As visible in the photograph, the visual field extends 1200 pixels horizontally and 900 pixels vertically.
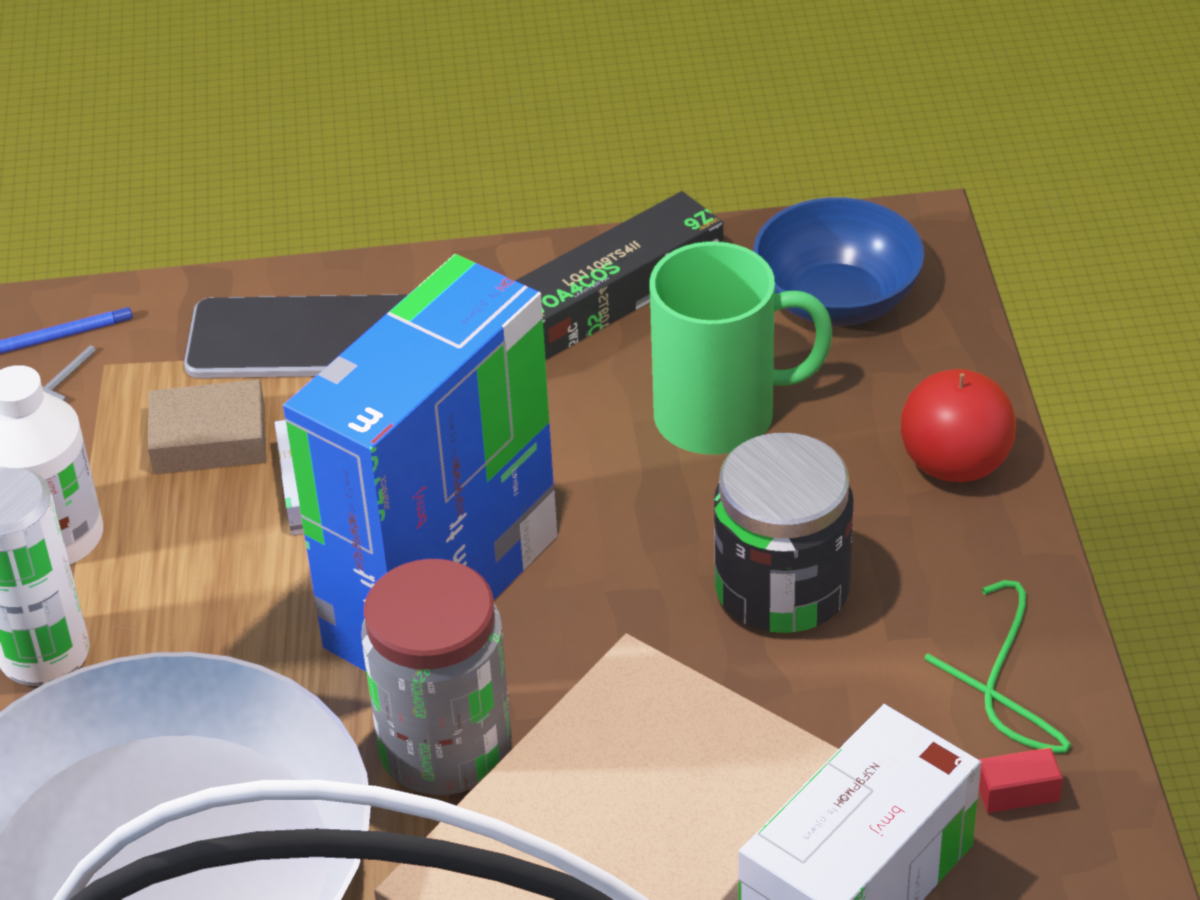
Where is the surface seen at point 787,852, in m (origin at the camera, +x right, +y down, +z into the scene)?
(0.095, 0.205, 1.360)

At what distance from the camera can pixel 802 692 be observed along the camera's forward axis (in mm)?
1530

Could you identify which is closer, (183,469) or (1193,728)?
(183,469)

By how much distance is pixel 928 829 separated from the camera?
1.381m

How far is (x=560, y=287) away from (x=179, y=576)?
315 millimetres

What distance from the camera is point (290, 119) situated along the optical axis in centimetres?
319.9

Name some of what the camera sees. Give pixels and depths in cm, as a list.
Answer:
- jar (783, 532): 150.0 cm

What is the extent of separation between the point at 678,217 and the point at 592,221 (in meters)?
1.270

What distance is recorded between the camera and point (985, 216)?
3025mm

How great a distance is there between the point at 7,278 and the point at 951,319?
60.94 inches

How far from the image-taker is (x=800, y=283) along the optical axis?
1.776 meters

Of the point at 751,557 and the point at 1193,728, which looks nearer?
the point at 751,557

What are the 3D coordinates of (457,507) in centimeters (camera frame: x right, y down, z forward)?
(-8.0, 3.2, 150.5)

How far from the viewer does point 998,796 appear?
1.453 metres

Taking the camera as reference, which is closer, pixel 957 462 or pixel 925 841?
pixel 925 841

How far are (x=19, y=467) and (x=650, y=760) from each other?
0.410 meters

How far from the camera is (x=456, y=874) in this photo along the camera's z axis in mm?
1415

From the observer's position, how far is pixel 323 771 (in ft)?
4.837
